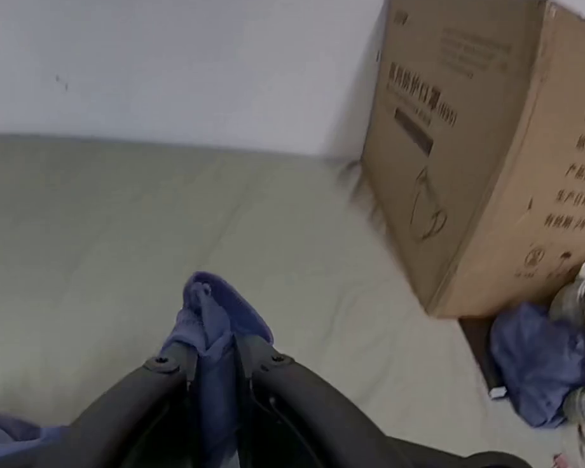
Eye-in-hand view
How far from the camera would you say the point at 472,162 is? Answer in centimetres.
About 50.1 centimetres.
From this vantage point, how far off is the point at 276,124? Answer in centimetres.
About 100.6 centimetres from the camera.
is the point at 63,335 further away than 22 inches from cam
no
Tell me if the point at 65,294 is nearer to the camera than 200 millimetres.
no
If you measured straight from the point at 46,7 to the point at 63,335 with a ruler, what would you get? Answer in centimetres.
Just about 92.2 centimetres.
